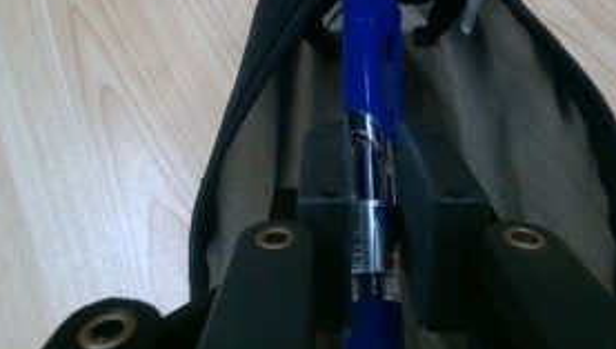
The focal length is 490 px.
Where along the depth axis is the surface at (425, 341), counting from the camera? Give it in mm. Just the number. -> 160
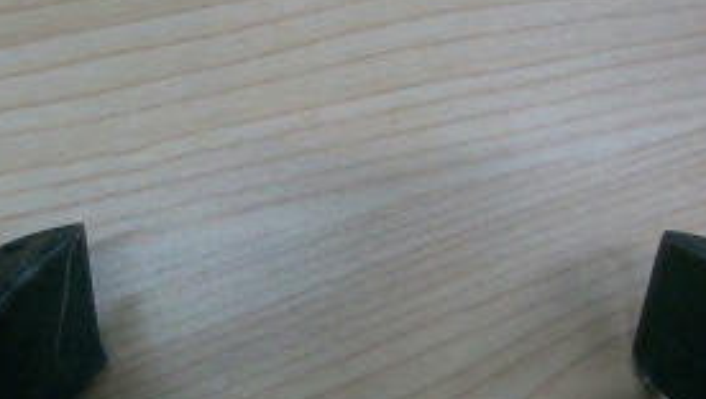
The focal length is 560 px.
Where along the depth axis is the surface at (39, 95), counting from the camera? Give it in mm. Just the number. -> 120
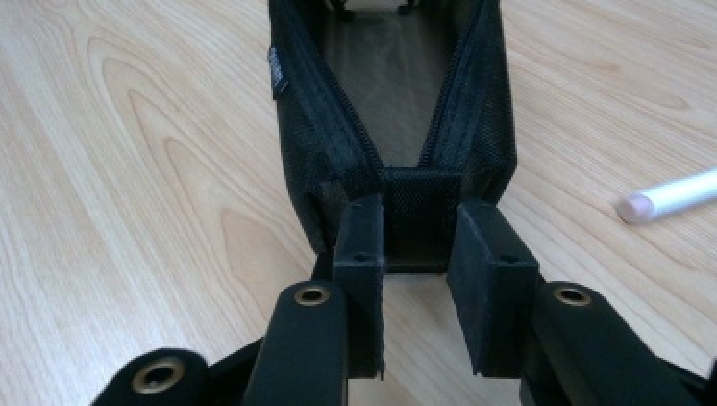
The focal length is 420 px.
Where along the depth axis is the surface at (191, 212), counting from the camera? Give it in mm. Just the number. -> 187
